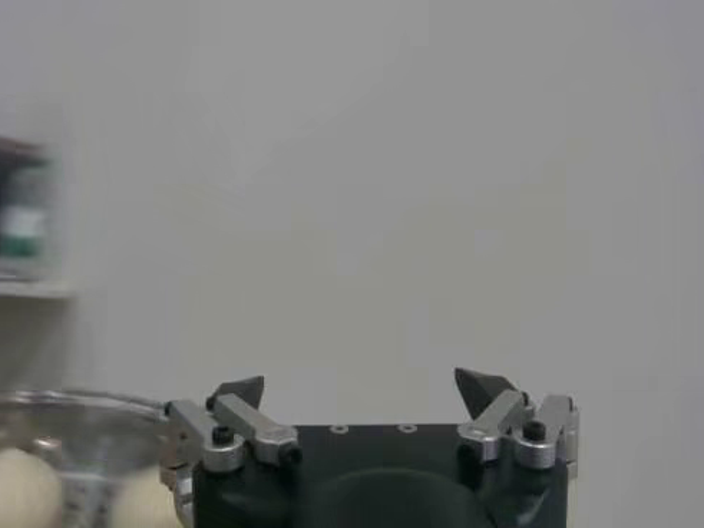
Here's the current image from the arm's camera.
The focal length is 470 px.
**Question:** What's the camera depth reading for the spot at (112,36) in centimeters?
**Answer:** The camera sees the spot at (112,36) at a depth of 98 cm.

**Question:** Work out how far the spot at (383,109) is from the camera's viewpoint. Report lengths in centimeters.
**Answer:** The image puts the spot at (383,109) at a depth of 66 cm.

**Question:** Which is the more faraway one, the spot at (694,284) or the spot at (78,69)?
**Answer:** Between the spot at (694,284) and the spot at (78,69), the object deeper in the scene is the spot at (78,69).

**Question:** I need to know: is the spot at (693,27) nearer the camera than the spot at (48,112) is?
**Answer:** yes

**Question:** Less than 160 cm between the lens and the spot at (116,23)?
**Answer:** yes

